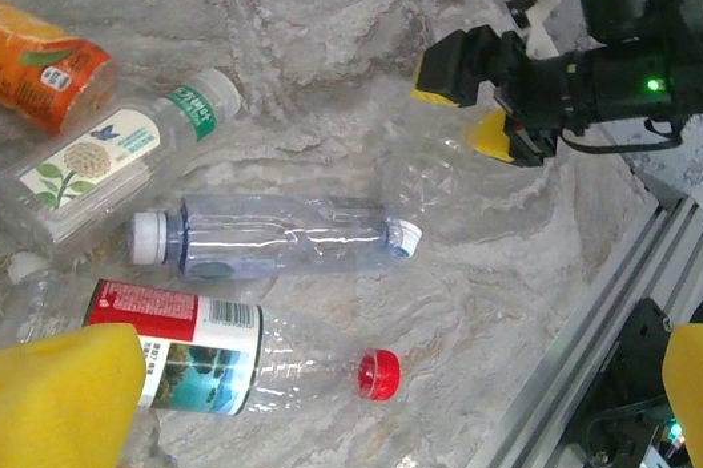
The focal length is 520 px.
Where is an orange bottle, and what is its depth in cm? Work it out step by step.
Location: (16, 71)
Edges: (4, 105), (45, 22)
Size in the image = sqrt((45 - 4)^2 + (105 - 22)^2) = 93 px
Actual size ≈ 5.7 cm
Distance = focal length * actual size / size in the image = 520 * 5.7 / 93 = 31.9 cm
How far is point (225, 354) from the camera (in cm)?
28.2
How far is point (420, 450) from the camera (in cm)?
37.3
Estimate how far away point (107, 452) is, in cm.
8.4
